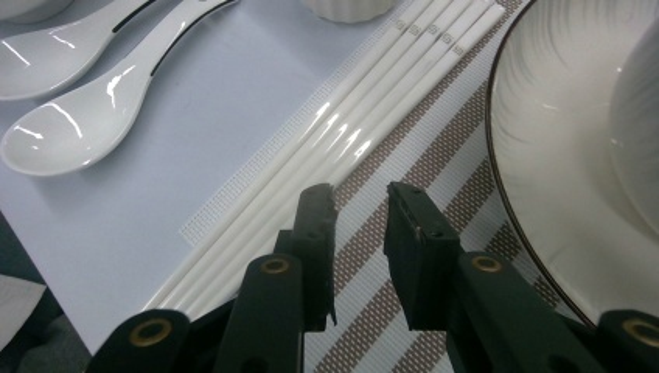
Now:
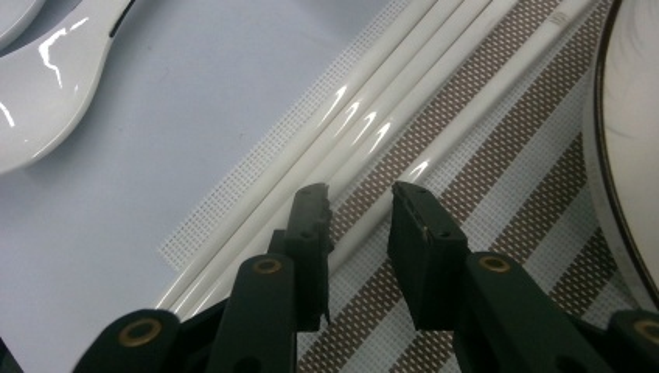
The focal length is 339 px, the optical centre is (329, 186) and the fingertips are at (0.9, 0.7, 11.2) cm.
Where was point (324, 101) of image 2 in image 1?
[306, 121]
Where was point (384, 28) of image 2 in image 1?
[353, 67]
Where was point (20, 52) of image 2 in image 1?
[88, 85]
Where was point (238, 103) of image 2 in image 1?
[243, 123]
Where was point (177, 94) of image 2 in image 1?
[197, 116]
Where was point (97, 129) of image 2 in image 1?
[136, 142]
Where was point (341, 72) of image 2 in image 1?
[319, 99]
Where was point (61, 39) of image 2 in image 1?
[116, 78]
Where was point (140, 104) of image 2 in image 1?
[169, 124]
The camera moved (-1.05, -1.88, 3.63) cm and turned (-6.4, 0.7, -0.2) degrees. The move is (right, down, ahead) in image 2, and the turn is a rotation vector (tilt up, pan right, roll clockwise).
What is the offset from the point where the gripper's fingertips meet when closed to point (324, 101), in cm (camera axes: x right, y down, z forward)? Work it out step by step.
Match in image 1: (306, 121)
Lens distortion: small, but the point shifts too little to triangulate reliably
Estimated depth ≈ 12.1 cm
Right of the camera = (x − centre x) × depth ÷ focal length = (324 − 329) × 12.1 ÷ 339 = -0.2 cm
Down from the camera = (y − centre y) × depth ÷ focal length = (101 − 186) × 12.1 ÷ 339 = -3.0 cm
Offset = (right, down, depth) − fingertips = (-0.2, -3.0, 12.1) − (0.9, 0.7, 11.2) = (-1.1, -3.7, 0.9) cm
Would closing now pinch that exact spot? no
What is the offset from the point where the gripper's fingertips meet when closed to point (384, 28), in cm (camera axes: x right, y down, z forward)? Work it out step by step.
Match in image 1: (353, 67)
Lens distortion: small
Corrected for the turn = (353, 67) rotated by (6.4, -0.7, 0.2) degrees = (350, 23)
Parallax in x = 350 − 384 = -34 px
Pixels from centre = 350 − 329 = 21 px
Depth = (focal length × move right − pixels from centre × move ahead) ÷ parallax = (339 × (-1.05) − 21 × 3.63) ÷ (-34) = (-355.95 − 76.23) ÷ (-34) = -432.18 ÷ (-34) = 12.7 cm
Right of the camera = (x − centre x) × depth ÷ focal length = (384 − 329) × 12.7 ÷ 339 = 2.1 cm
Down from the camera = (y − centre y) × depth ÷ focal length = (28 − 186) × 12.7 ÷ 339 = -5.9 cm
Offset = (right, down, depth) − fingertips = (2.1, -5.9, 12.7) − (0.9, 0.7, 11.2) = (1.2, -6.6, 1.5) cm
Would closing now pinch that exact spot? no
